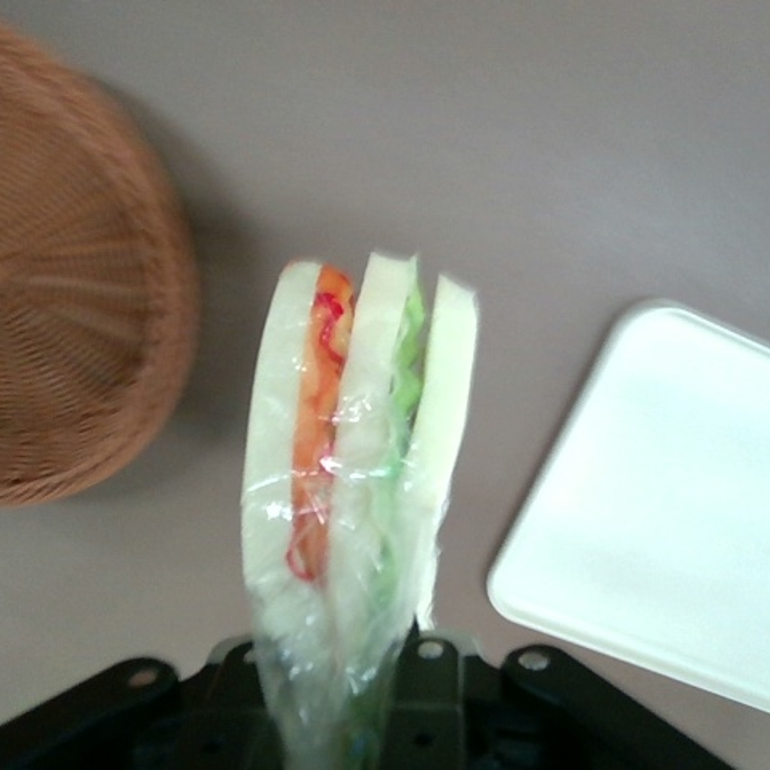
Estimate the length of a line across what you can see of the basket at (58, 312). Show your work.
True span ≈ 25.8 cm
Opposite edges: (58, 63), (58, 498)
Span in pixels = 498 − 63 = 435 px
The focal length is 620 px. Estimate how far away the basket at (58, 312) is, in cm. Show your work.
Depth = focal length × true span / span in pixels = 620 × 25.8 / 435 = 36.8 cm
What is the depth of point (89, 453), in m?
0.401
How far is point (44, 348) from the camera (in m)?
0.412
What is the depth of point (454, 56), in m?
0.373
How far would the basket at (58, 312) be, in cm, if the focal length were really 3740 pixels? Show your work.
Depth = focal length × true span / span in pixels = 3740 × 25.8 / 435 = 221.8 cm
